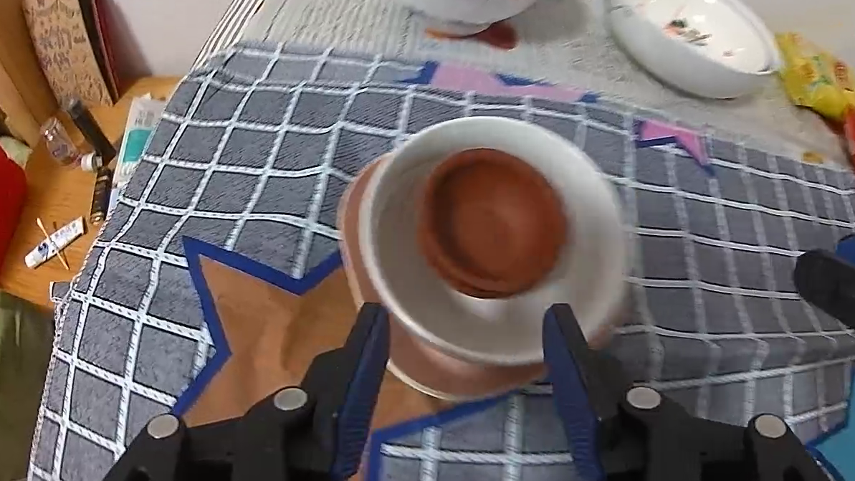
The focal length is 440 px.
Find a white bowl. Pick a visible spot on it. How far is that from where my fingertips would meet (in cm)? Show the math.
Where the fingertips would meet: at (463, 318), depth ~ 13.1 cm
White bowl: at (491, 331), depth ~ 17.2 cm
Ahead = object depth - fingertip depth = 17.2 - 13.1 = 4.1 cm
Right of the fingertips ~ 1.1 cm
Down from the fingertips ~ 1.7 cm
Distance = sqrt(ahead**2 + right**2 + down**2) = sqrt(4.1**2 + 1.1**2 + 1.7**2) = 4.6 cm
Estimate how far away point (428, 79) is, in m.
0.29
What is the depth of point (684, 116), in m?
0.32
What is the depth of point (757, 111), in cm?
35.6
